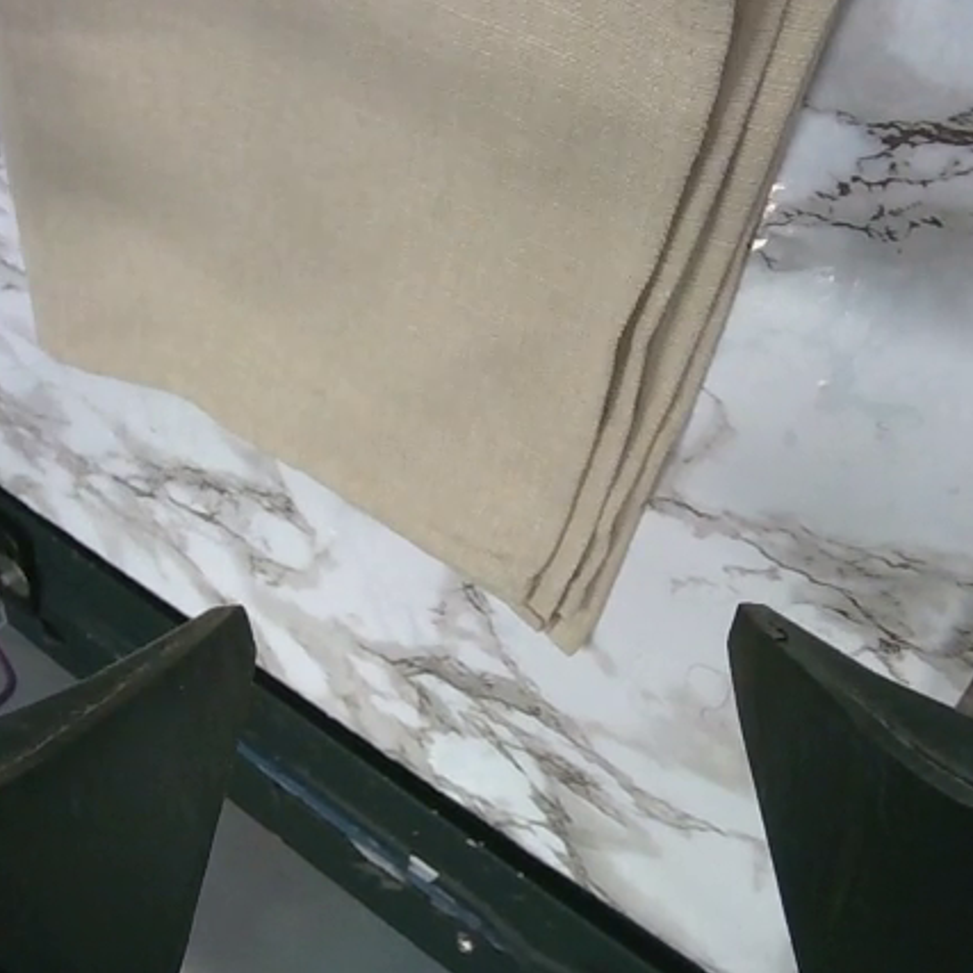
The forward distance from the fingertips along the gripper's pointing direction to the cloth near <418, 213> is 13.7 cm.
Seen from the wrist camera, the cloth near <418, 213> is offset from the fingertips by 2.2 cm left.
